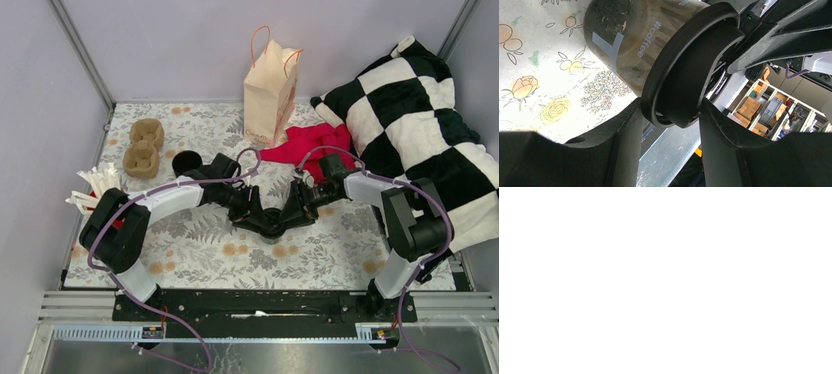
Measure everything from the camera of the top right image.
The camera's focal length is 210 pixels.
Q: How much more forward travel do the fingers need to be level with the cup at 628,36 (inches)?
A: Roughly 0.6 inches
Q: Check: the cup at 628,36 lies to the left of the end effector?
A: Yes
